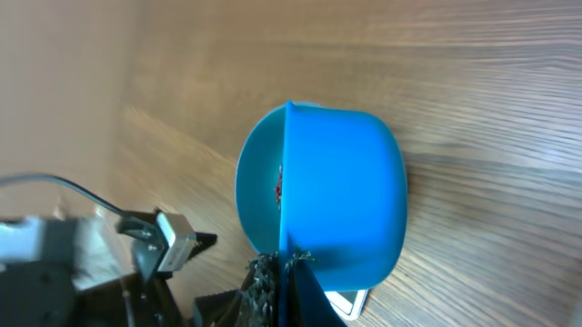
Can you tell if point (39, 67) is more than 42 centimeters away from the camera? Yes.
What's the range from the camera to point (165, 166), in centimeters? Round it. About 69 centimeters.
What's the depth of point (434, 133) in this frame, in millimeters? About 308 millimeters.
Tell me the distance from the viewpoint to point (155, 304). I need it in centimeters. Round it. About 28 centimeters.
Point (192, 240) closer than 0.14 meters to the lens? No.
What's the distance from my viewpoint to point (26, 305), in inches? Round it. About 8 inches.
